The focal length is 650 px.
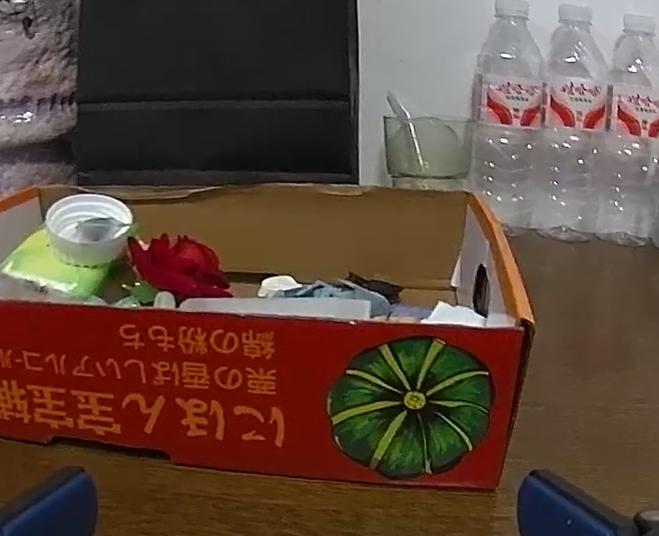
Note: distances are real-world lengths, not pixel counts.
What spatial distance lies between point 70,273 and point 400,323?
0.158 m

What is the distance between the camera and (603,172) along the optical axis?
0.580m

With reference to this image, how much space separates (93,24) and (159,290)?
0.369 metres

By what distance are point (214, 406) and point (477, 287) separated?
0.587 feet

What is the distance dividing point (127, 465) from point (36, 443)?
0.049 m

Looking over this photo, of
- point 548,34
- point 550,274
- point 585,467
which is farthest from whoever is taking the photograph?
point 548,34

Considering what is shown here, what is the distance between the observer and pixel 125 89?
1.809ft

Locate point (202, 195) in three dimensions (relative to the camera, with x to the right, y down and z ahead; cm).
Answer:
(-8.8, -5.1, 44.7)

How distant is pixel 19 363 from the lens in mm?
243

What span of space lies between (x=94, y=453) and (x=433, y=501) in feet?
0.469

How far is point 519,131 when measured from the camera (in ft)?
1.879

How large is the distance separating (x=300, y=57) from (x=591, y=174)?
292mm

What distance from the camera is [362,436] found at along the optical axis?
0.233 meters

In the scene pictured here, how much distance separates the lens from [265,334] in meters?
0.222

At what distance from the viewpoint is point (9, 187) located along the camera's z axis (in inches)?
23.59

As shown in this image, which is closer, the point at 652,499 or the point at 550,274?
the point at 652,499

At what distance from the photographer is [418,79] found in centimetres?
62.8

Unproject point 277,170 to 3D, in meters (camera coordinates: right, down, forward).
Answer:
(-0.044, -0.084, 0.553)

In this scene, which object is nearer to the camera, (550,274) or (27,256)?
(27,256)

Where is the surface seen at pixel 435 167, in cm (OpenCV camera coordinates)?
(9.7, -9.3, 58.3)

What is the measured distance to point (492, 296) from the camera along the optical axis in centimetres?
29.9

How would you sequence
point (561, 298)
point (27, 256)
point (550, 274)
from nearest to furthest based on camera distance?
1. point (27, 256)
2. point (561, 298)
3. point (550, 274)

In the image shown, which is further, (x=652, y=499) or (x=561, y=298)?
(x=561, y=298)
